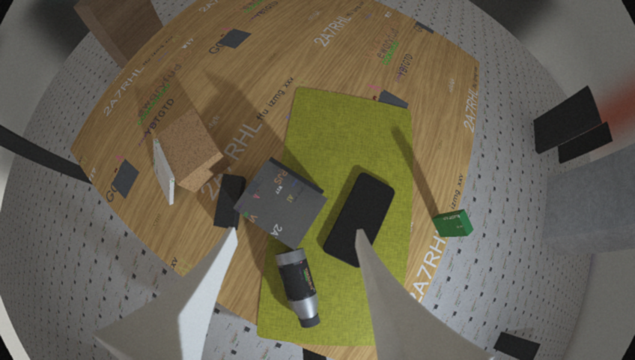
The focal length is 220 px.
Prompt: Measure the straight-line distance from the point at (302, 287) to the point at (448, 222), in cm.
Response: 24.6 centimeters

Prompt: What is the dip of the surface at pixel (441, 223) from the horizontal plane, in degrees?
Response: 90°

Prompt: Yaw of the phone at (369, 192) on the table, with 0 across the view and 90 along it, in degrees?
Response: 62°

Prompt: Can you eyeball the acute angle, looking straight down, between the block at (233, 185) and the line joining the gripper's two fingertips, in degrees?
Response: 83°

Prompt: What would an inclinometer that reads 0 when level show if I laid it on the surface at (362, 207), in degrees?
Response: 0°

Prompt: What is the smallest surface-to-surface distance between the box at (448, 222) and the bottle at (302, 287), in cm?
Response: 22.7 centimeters

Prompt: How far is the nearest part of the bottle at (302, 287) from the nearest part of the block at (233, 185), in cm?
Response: 7.0 centimeters

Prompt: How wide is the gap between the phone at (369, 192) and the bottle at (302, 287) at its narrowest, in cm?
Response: 3.0 centimeters

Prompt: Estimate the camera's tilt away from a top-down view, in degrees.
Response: 15°

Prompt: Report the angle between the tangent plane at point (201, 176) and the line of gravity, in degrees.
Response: 0°

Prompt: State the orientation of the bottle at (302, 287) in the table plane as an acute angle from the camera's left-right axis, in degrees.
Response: 75°

